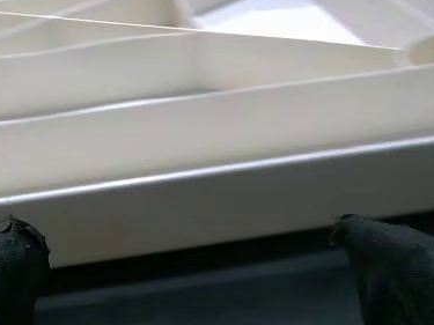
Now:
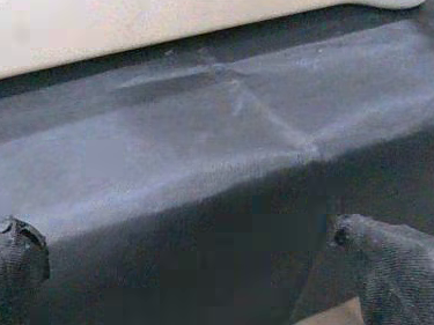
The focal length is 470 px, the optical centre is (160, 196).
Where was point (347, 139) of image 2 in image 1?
out of view
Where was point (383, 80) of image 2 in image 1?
out of view
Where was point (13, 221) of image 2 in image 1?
on the gripper
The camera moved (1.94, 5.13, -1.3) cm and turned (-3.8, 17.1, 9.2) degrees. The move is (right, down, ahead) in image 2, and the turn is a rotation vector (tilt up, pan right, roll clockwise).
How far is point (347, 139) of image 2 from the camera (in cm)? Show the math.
Match in image 1: out of view, so can't triangulate
Depth ≈ 20.5 cm
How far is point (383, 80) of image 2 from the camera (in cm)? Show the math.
Match in image 1: out of view, so can't triangulate
Depth ≈ 23.4 cm
